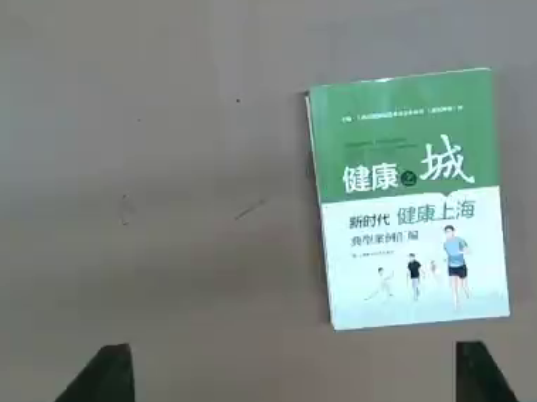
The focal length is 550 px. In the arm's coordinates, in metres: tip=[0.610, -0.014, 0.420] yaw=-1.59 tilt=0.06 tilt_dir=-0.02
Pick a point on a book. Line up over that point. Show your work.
Book: pixel (404, 147)
Spot straight below the gripper: (321, 187)
Gap right in the image: about 0.078 m
Gap up in the image: about 0.038 m
Image right, in the arm's axes = (cos(yaw), sin(yaw)) = (cos(-1.59), sin(-1.59)) = (-0.019, -1.000)
Image up, in the arm's axes = (-sin(yaw), cos(yaw)) = (1.000, -0.019)
Move = gap right * image right + gap up * image up = 0.078 * (-0.019, -1.000) + 0.038 * (1.000, -0.019) = (0.037, -0.079) m
Goal = tip + move = (0.610, -0.014) + (0.037, -0.079) = (0.647, -0.093) m
Length of the move = sqrt(0.037^2 + (-0.079)^2) = 0.087 m
Lined up before the move (within 0.02 m)? 0.087 >= 0.02, so no
